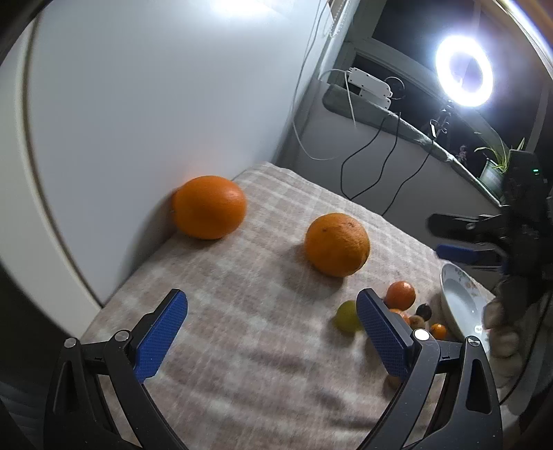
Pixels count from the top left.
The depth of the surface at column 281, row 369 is 13.4 centimetres.
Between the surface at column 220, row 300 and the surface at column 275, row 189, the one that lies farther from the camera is the surface at column 275, row 189.
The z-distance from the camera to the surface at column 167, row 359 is 11.4 centimetres.
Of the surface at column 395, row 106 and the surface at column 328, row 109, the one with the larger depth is the surface at column 395, row 106.
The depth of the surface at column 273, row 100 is 32.4 centimetres.
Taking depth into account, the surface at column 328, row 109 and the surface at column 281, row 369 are 60.1 centimetres apart.
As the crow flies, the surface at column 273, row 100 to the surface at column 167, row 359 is 38.7 centimetres.
